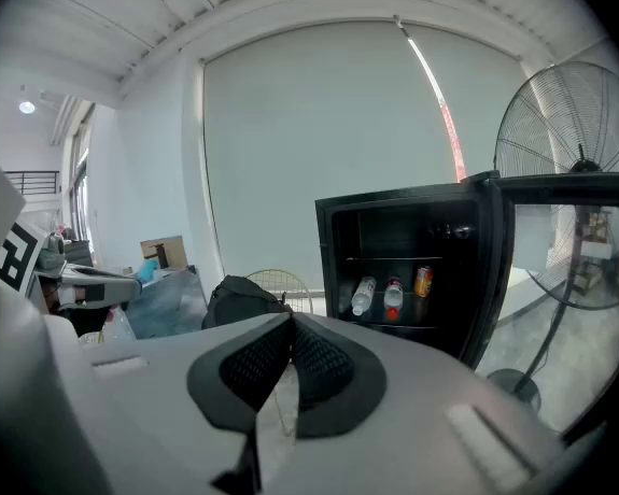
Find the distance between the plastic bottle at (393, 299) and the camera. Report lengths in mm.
Its depth is about 529 millimeters.

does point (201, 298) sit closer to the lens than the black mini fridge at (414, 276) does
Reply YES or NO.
NO.

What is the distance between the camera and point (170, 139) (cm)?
Roughly 75.6 centimeters.

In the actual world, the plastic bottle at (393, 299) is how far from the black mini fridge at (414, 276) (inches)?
Straight line: 6.3 inches.

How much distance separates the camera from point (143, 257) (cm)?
I'd say 82.7 centimeters.

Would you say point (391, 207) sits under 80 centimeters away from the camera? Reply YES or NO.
YES.

